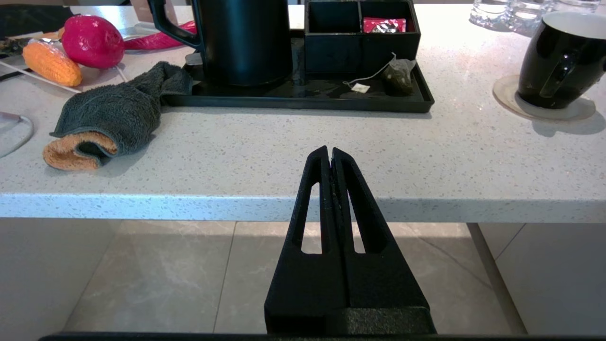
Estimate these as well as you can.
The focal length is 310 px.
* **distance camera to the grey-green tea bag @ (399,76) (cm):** 42
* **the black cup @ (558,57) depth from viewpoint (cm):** 36
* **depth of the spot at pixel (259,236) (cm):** 125
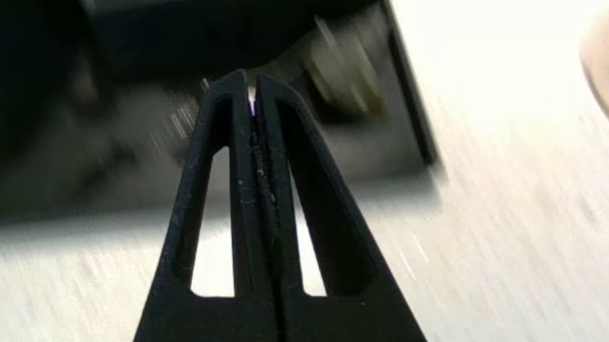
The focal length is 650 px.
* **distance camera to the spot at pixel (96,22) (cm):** 32
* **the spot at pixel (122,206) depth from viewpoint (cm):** 33
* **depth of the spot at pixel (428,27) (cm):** 40
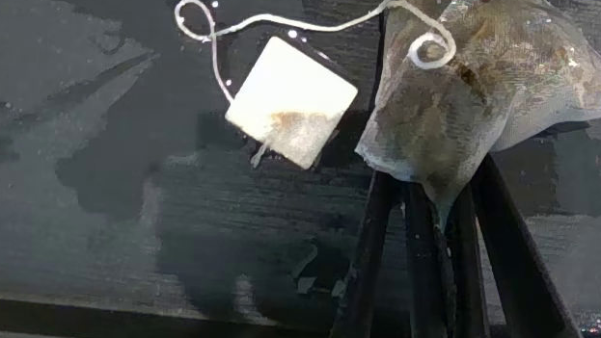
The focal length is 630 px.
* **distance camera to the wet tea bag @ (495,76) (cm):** 10
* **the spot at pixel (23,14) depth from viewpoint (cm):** 14
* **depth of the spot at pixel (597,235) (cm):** 14
